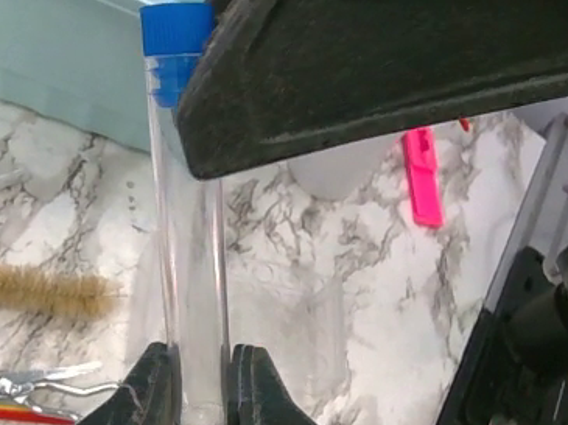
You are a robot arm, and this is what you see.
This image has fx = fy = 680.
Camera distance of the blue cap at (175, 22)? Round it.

11 centimetres

